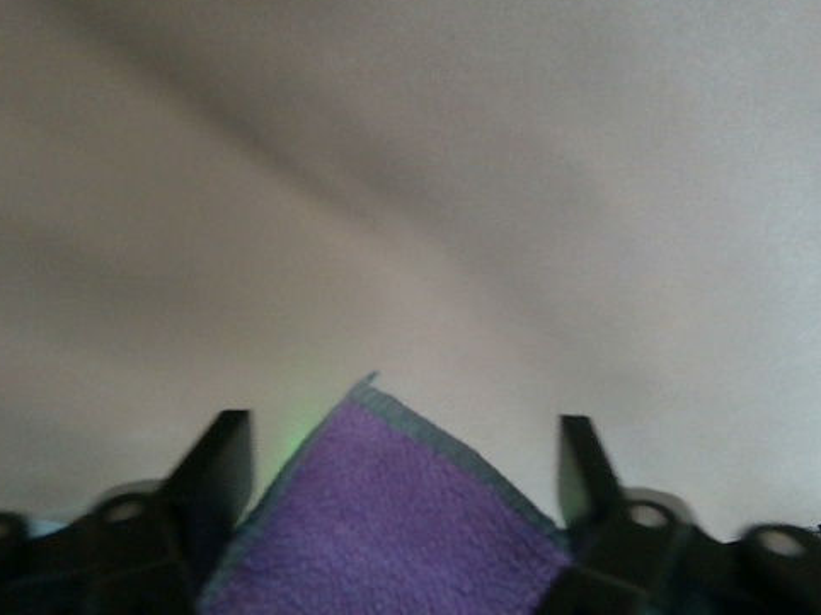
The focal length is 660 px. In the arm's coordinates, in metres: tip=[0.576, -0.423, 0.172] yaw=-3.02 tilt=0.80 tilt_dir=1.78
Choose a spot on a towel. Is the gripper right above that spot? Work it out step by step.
Towel: at (385, 517)
Spot straight below the gripper: (405, 463)
Offset right in the picture ≈ -0.005 m
Offset up in the picture ≈ 0.006 m, ignoring height (the point only appears below the landing spot because of the viewpoint)
Picture right, in the arm's axes = (cos(yaw), sin(yaw)) = (cos(-3.02), sin(-3.02)) = (-0.993, -0.121)
Picture up, in the arm's axes = (-sin(yaw), cos(yaw)) = (0.121, -0.993)
Move = offset right * picture right + offset up * picture up = -0.005 * (-0.993, -0.121) + 0.006 * (0.121, -0.993) = (0.006, -0.005) m
New position = tip + move = (0.576, -0.423) + (0.006, -0.005) = (0.582, -0.428) m
Length of the move = sqrt(0.006^2 + (-0.005)^2) = 0.008 m
Lined up (within 0.02 m)? 0.008 < 0.02, so yes
